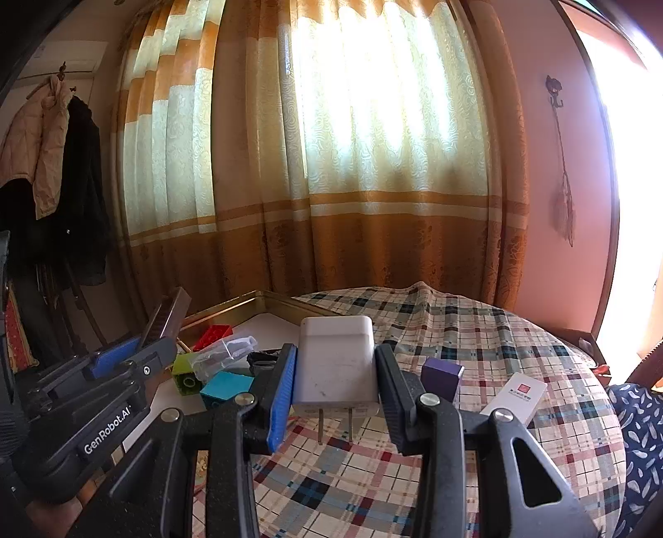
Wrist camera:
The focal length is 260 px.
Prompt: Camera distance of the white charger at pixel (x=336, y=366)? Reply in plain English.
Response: The camera is 106 mm from the white charger at pixel (x=336, y=366).

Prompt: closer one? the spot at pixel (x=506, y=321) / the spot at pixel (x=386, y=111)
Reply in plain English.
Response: The spot at pixel (x=506, y=321), by the look of it.

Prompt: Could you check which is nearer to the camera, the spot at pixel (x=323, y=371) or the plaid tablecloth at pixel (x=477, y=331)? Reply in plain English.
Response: The spot at pixel (x=323, y=371) is nearer the lens.

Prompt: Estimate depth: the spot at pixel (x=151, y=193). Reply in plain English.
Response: It's roughly 952 mm from the lens.

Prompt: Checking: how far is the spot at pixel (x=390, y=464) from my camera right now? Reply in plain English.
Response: The camera is 159 mm from the spot at pixel (x=390, y=464).

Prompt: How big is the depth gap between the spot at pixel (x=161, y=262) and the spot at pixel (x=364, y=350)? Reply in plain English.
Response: 950 mm.

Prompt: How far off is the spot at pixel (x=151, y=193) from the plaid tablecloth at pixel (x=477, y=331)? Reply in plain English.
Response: Best guess: 1372 mm.

